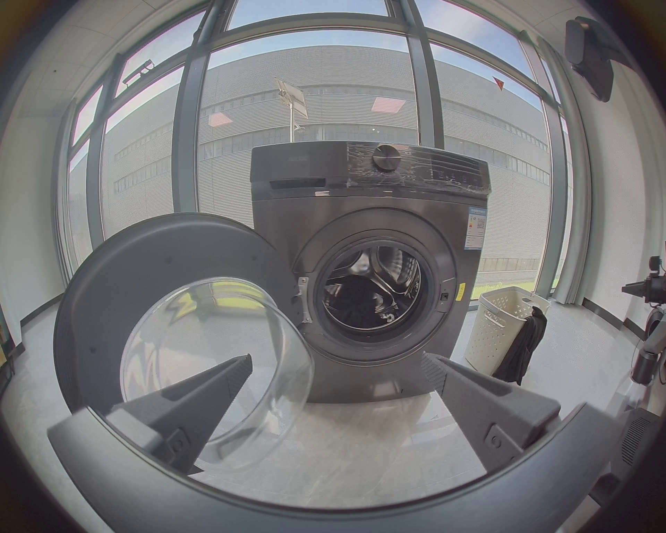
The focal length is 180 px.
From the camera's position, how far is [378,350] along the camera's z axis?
50.6 cm

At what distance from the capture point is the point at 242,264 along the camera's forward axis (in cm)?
25.7

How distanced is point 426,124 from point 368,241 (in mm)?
943

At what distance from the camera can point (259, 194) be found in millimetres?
365

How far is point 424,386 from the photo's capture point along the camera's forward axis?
22.37 inches

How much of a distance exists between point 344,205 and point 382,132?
0.831 meters

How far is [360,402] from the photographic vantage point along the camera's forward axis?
58.3 cm

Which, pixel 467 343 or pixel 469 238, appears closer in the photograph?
pixel 469 238

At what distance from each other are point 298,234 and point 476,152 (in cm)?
129.2

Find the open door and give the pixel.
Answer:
[160, 263]

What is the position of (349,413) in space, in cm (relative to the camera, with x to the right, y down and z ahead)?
(6.4, 55.2, 55.8)

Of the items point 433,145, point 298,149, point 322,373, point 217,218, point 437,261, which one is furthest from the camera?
point 433,145

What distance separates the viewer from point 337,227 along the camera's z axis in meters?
0.396

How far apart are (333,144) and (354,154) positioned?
0.167 ft

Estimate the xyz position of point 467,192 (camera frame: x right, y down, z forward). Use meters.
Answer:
(0.329, -0.179, 0.355)

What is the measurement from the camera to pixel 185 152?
0.821 meters

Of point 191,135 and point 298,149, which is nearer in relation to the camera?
point 298,149

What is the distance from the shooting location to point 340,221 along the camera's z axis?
39.1 centimetres
